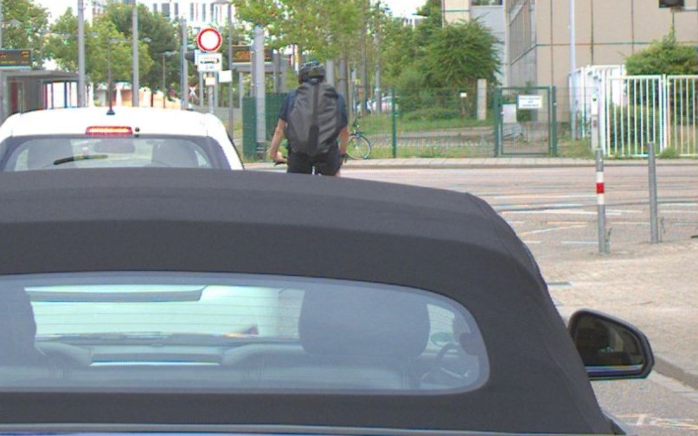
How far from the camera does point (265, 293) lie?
4.58m

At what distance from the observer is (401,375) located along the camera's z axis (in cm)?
521

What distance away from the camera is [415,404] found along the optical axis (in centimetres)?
474

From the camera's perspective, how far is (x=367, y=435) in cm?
426

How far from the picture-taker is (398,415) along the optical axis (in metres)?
4.62

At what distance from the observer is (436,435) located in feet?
13.9

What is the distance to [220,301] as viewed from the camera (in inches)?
181
